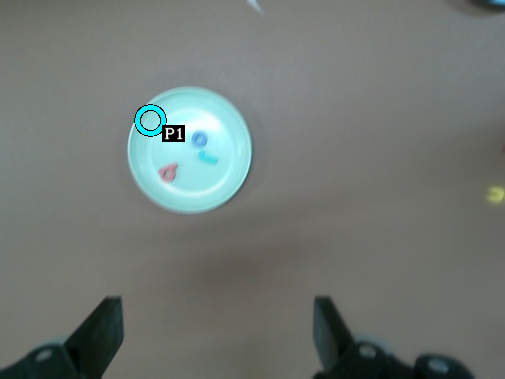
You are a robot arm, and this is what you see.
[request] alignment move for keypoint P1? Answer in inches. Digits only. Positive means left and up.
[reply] (+5.3, +5.1)
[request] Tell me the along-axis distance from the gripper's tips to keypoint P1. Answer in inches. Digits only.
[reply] 14.6
